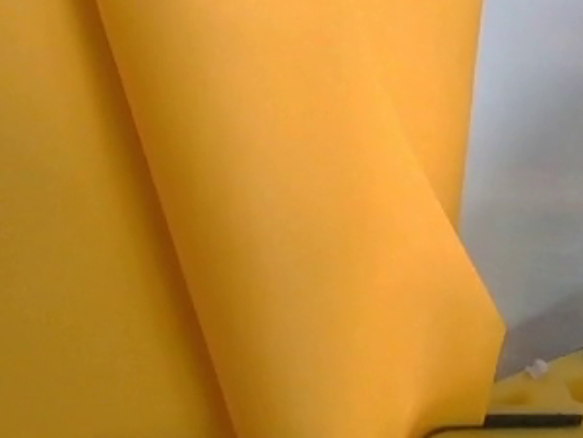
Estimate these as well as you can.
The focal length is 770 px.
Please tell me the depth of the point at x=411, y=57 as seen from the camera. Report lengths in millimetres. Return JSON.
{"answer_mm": 114}

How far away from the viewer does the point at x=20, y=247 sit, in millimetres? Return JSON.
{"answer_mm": 75}

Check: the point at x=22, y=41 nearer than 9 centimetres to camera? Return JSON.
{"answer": true}

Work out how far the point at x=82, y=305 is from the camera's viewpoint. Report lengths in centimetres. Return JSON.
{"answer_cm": 8.0}

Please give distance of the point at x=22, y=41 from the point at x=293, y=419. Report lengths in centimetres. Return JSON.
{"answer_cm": 5.3}

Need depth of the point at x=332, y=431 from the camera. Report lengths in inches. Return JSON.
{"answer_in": 3.9}

